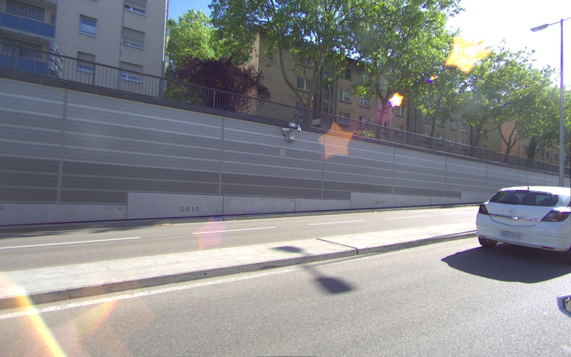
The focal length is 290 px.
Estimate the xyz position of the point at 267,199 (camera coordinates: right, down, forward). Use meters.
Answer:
(-1.02, 0.92, 15.06)

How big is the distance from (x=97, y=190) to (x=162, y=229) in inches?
153

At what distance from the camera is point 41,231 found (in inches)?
366

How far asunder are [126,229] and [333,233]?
22.8 feet

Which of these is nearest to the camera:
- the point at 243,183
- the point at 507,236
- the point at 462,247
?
the point at 507,236

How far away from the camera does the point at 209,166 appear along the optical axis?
13569 mm

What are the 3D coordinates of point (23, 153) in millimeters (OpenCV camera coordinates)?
(-9239, -913, 10249)

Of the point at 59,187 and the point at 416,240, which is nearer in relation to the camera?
the point at 416,240

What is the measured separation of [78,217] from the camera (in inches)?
433

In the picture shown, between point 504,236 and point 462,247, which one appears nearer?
point 504,236

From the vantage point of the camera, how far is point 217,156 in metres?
13.8

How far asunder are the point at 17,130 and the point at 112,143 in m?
2.84

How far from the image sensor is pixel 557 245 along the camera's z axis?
5.32 meters

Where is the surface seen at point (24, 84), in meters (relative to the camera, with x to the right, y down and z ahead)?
(-9.22, -3.25, 10.27)

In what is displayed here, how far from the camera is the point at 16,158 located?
1014cm

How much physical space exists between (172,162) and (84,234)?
15.4ft

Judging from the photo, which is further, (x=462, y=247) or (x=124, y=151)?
(x=124, y=151)

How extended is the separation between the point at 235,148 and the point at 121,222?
225 inches

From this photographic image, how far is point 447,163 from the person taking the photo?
914 inches

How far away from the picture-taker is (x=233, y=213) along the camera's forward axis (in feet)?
46.0

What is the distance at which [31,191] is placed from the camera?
408 inches

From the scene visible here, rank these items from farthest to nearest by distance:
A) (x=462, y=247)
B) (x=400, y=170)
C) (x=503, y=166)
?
(x=503, y=166) → (x=400, y=170) → (x=462, y=247)

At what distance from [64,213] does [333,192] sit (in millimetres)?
12793
